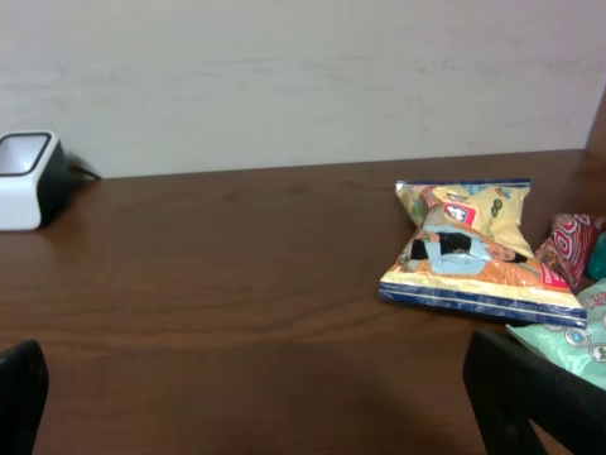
Distance from the claw tips to the green packet is estimated at 29.0cm.
